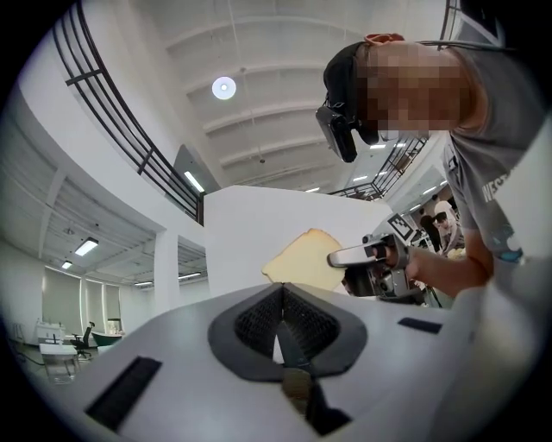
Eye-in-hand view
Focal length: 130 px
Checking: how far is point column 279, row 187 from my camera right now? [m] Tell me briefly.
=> Close to 7.32 meters.
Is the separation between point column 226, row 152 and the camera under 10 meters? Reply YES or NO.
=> YES.
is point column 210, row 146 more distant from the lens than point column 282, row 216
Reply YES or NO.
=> YES.
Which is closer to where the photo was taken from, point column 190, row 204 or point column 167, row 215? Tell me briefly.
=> point column 167, row 215
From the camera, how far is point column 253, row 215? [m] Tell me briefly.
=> Roughly 2.60 meters.
